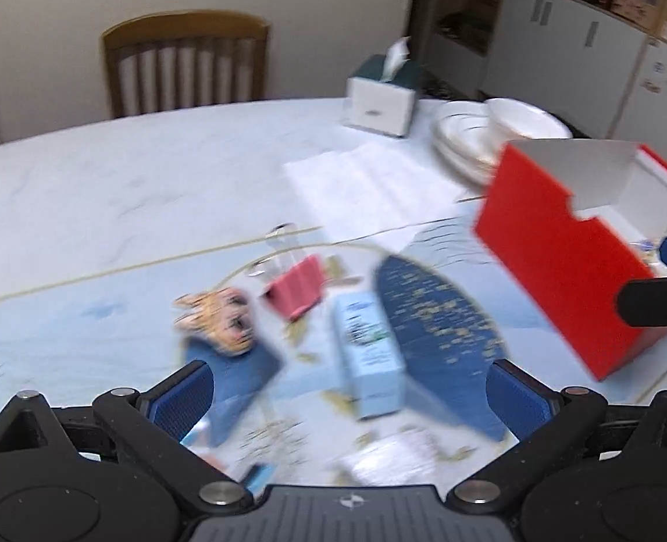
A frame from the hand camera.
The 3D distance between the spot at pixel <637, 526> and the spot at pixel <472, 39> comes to 306.1 centimetres.
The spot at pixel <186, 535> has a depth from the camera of 5.1 centimetres.
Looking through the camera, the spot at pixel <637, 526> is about 4.3 centimetres away.
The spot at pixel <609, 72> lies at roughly 168.4 centimetres from the camera.
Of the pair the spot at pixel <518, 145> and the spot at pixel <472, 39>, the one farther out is the spot at pixel <472, 39>.
